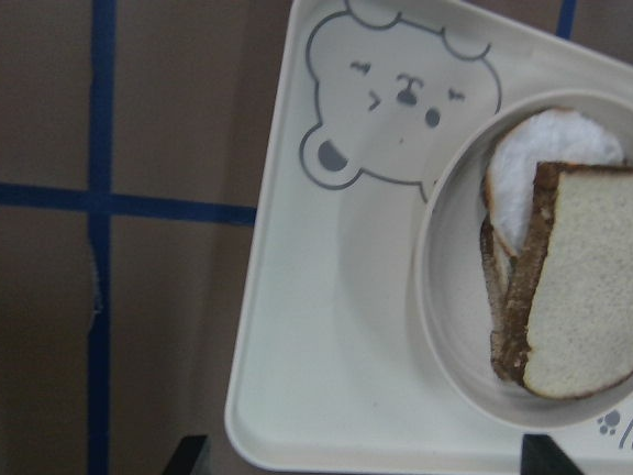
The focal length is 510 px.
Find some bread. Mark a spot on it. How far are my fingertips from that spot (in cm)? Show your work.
Where the fingertips would meet: pixel (361, 448), depth ≈ 16.0 cm
Bread: pixel (590, 277), depth ≈ 28.3 cm
Forward = object depth - fingertip depth = 28.3 - 16.0 = 12.3 cm
Right of the fingertips ≈ 13.7 cm
Down from the fingertips ≈ -5.1 cm
Distance = √(forward² + right² + down²) = √(12.3² + 13.7² + (-5.1)²) = 19.1 cm
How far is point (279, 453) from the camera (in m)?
0.30
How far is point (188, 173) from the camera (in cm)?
26.4
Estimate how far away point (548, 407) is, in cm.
30.5
